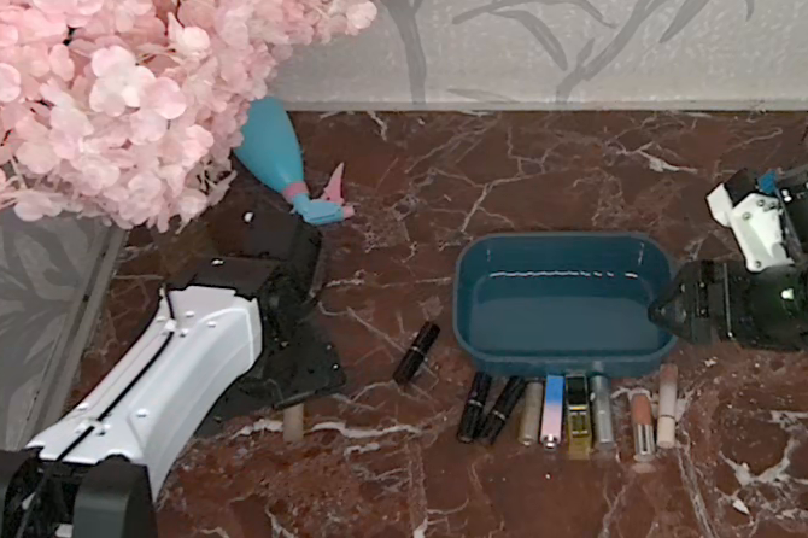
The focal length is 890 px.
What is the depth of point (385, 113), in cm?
124.6
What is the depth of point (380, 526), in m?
0.875
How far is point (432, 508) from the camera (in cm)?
88.0
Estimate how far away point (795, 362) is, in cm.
98.5
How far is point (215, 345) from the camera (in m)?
0.575
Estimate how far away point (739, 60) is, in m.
1.220
